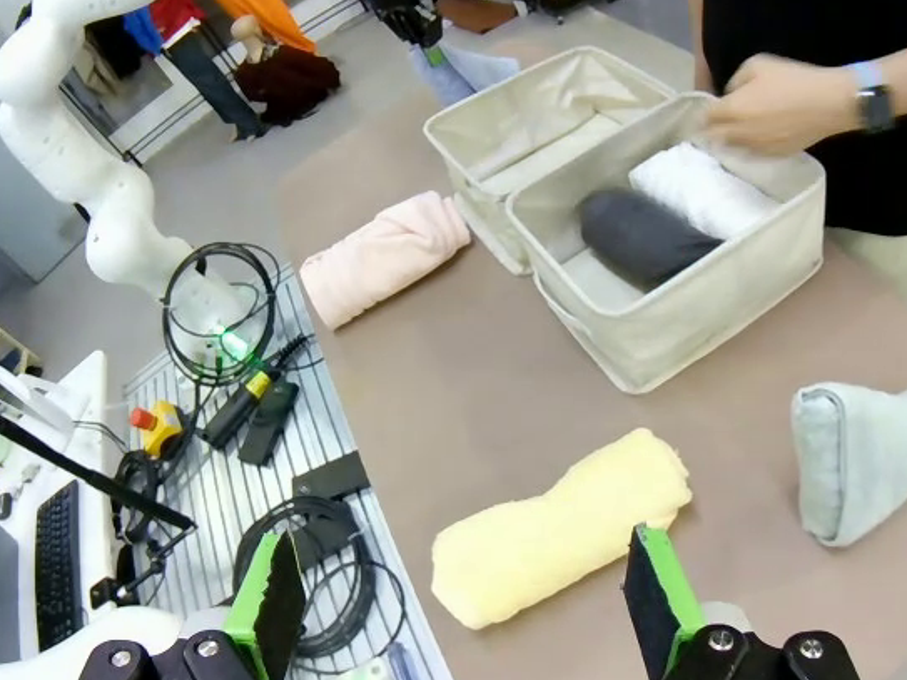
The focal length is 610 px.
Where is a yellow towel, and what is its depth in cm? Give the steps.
Position in the image: (560, 527)
Opposite edges: (434, 596), (683, 466)
Size in pixels = √((683 - 434)² + (596 - 466)²) = 281 px
True size ≈ 24.1 cm
Distance from the camera = focal length · true size / size in pixels = 610 · 24.1 / 281 = 52.3 cm
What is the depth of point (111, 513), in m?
0.996
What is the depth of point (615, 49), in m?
2.472
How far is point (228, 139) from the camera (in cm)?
353.0
